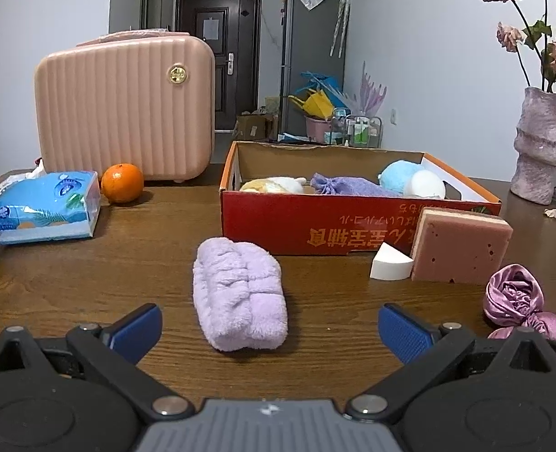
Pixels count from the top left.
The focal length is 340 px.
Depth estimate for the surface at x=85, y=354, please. around 0.074 m
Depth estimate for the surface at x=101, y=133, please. around 0.471 m
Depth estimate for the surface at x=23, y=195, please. around 0.328 m
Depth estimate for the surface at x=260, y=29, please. around 4.143 m
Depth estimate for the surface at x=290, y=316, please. around 0.273 m
